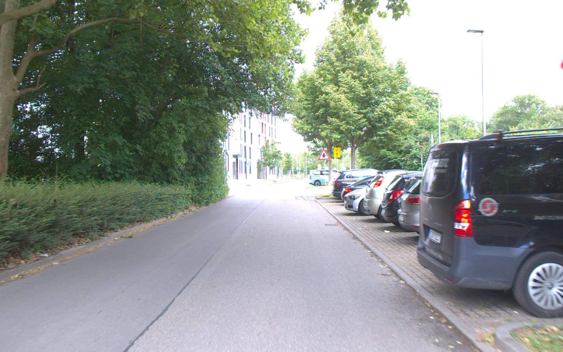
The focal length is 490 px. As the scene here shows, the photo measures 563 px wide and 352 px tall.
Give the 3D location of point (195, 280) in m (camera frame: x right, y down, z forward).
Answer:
(-1.25, 1.44, 7.15)

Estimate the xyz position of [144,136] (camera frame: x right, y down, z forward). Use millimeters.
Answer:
(-4805, -1322, 17317)

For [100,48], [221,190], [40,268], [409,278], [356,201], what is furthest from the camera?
[221,190]

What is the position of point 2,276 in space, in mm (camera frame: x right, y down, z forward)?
(-3832, 1319, 6847)

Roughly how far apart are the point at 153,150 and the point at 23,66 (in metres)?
4.76

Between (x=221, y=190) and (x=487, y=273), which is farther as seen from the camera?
(x=221, y=190)

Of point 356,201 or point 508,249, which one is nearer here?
point 508,249

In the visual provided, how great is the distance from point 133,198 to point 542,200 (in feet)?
32.9

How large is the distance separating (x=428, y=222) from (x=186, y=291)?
3.32 m

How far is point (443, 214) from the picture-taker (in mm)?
5694

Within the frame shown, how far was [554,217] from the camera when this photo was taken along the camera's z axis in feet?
16.7

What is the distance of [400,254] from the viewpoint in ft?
30.1

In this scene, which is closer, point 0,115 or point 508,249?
point 508,249

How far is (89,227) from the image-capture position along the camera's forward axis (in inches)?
406

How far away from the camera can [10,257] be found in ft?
25.1

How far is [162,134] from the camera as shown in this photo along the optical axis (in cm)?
1611

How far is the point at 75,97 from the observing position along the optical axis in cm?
1542

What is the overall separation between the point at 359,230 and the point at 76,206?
712 centimetres

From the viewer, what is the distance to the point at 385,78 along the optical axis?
97.6 feet

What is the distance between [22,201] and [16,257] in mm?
892

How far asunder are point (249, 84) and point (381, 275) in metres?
13.2

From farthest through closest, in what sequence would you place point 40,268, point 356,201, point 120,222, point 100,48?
point 356,201
point 100,48
point 120,222
point 40,268

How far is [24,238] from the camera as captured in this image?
7823mm
